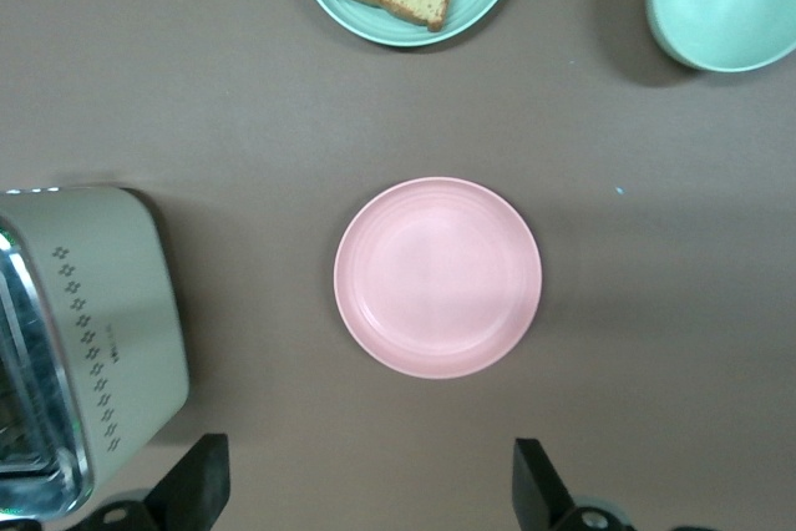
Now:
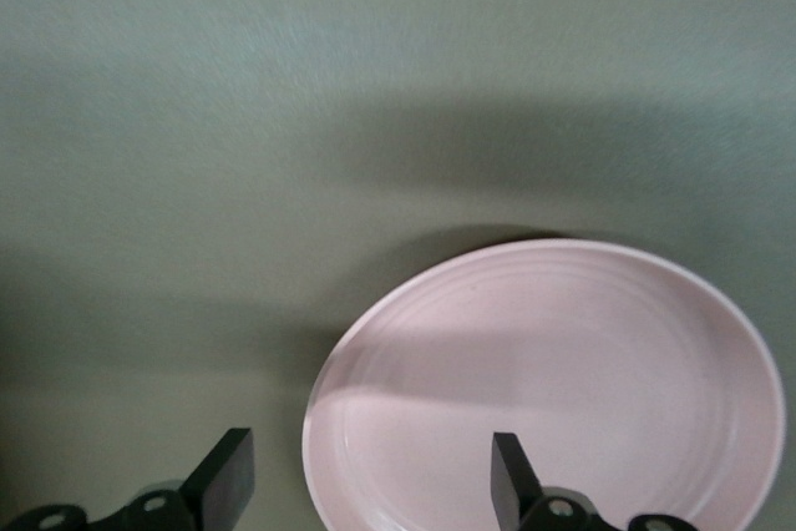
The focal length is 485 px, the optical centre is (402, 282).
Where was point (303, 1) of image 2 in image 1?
[325, 98]
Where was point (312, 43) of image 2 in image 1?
[329, 113]
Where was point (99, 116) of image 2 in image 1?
[246, 147]
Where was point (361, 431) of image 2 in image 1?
[359, 280]
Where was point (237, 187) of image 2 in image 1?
[301, 172]
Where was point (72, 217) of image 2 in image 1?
[232, 190]
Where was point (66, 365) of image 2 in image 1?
[224, 262]
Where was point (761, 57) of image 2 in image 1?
[502, 104]
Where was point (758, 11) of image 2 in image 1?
[496, 88]
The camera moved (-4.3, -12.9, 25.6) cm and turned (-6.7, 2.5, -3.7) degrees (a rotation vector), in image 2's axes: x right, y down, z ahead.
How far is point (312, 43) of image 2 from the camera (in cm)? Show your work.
Same point in image 1: (329, 113)
Lens distortion: small
Corrected for the turn = (329, 113) rotated by (6.7, -2.5, 3.7) degrees = (317, 39)
Disparity in x = 317 - 312 = 5 px, too small to triangulate
Depth by eye ~ 17.4 cm
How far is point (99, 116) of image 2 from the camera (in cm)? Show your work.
Same point in image 1: (246, 147)
Lens distortion: small
Corrected for the turn = (246, 147) rotated by (6.7, -2.5, 3.7) degrees = (227, 70)
Disparity in x = 227 - 99 = 128 px
Pixels from centre = 227 - 402 = -175 px
Depth = (focal length * move right - pixels from centre * move ahead) / disparity = (485 * (-4.3) - (-175) * 25.6) / 128 = (-2085.5 - (-4480)) / 128 = 2394.5 / 128 = 18.7 cm
